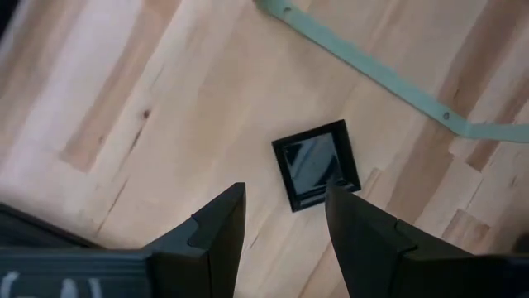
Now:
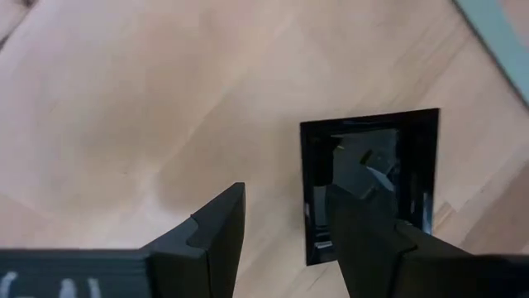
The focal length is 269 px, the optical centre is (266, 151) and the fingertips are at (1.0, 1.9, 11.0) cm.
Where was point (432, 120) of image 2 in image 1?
[345, 124]
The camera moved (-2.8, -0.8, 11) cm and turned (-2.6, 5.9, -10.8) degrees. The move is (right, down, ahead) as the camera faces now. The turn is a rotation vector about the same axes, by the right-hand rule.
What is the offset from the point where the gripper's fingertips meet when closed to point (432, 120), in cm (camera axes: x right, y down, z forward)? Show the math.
Match in image 1: (345, 124)
Lens distortion: small
Without the rotation = (345, 124) rotated by (2.6, -5.9, 10.8) degrees = (321, 125)
Disparity in x = 321 - 432 = -111 px
Pixels from centre = 321 - 266 = 55 px
Depth = (focal length · move right - pixels from centre · move ahead) / disparity = (269 · (-2.8) - 55 · 11) / (-111) = (-753.2 - 605) / (-111) = -1358.2 / (-111) = 12.2 cm
Right of the camera = (x - centre x) · depth / focal length = (432 - 266) · 12.2 / 269 = 7.5 cm
Down from the camera = (y - centre y) · depth / focal length = (120 - 151) · 12.2 / 269 = -1.4 cm
From the fingertips = (right, down, depth) - fingertips = (7.5, -1.4, 12.2) - (1.0, 1.9, 11.0) = (6.5, -3.3, 1.2) cm
Between the fingers? no
